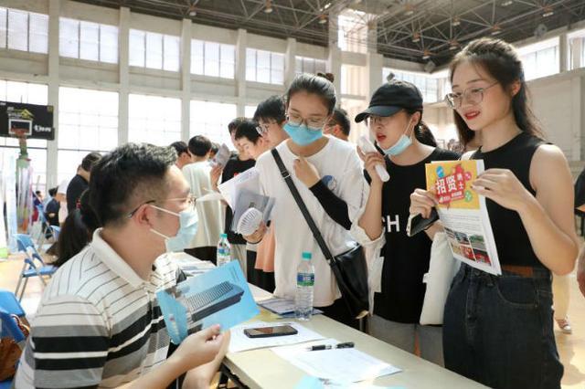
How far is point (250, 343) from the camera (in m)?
1.59
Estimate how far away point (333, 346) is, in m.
1.51
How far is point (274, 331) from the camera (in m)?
1.64
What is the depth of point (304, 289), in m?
1.83
